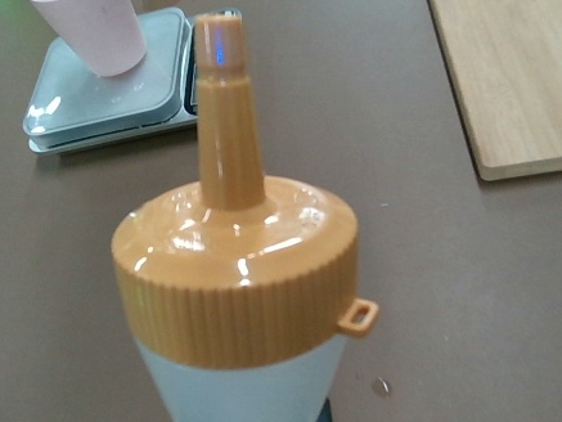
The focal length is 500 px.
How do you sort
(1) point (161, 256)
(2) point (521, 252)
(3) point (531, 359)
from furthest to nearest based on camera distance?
1. (2) point (521, 252)
2. (3) point (531, 359)
3. (1) point (161, 256)

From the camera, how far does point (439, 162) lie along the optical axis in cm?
36.6

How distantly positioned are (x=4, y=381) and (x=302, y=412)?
1.075 ft

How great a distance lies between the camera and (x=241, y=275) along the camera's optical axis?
0.286 ft

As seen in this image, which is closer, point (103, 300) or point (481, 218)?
point (481, 218)

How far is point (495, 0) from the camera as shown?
1.397 ft

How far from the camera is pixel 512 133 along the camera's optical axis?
34.5 cm

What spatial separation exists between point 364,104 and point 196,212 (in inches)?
13.34

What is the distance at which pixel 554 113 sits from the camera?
345 mm

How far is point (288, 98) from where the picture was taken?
44.5 centimetres

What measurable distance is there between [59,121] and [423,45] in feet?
1.067

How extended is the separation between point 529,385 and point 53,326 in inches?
12.78

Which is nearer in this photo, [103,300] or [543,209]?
[543,209]

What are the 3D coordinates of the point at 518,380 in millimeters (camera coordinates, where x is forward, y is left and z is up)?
(269, -134, -95)

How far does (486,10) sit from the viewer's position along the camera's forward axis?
42.1cm

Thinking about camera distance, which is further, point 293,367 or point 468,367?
point 468,367

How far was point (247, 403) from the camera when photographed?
0.099 metres

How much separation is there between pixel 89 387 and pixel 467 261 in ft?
0.873

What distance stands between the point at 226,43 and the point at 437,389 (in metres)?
0.249

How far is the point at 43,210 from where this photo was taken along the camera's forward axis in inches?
17.39

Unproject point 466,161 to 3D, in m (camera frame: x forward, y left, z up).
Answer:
(0.361, -0.135, 0.036)

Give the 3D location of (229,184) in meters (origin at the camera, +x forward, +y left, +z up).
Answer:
(0.100, 0.010, 0.005)

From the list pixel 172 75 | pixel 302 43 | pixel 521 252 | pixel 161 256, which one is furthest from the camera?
pixel 302 43
